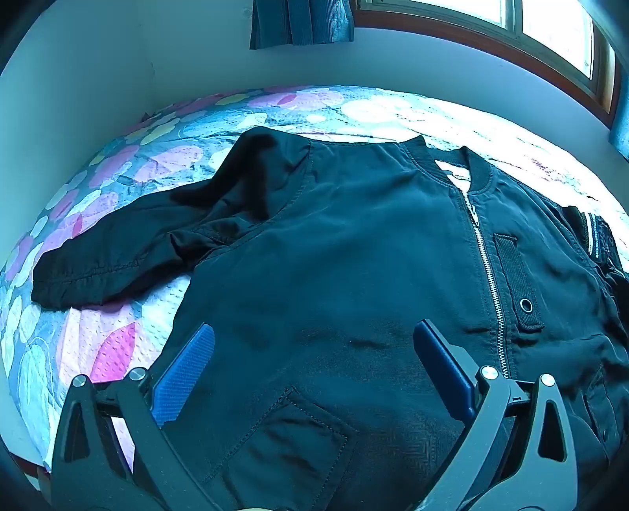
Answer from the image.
<question>Tell me the distance from the viewpoint to the point at <136, 311>. Tell me briefly.</question>
<answer>The camera is 6.5in from the point at <136, 311>.</answer>
<question>What's the additional depth of the point at <206, 236> compared with the point at <276, 401>? Tell me briefly.</question>
<answer>3.1in.</answer>
<question>How far are the bedspread at pixel <118, 346> and the point at <206, 236> from each other? Tell me briefly.</question>
<answer>Best guess: 5.1in.</answer>
<question>How do the point at <464, 338> and the point at <417, 260> compare, which is closer to the camera? Tell me briefly.</question>
<answer>Looks like the point at <464, 338>.</answer>
<question>Report the point-to-point distance between the point at <464, 338> and the point at <276, 401>. Tell me briefly.</question>
<answer>Best guess: 5.3in.</answer>
<question>How far off is the point at <315, 310> from the point at <136, 311>? Tell me briefly.</question>
<answer>I get 6.2in.</answer>
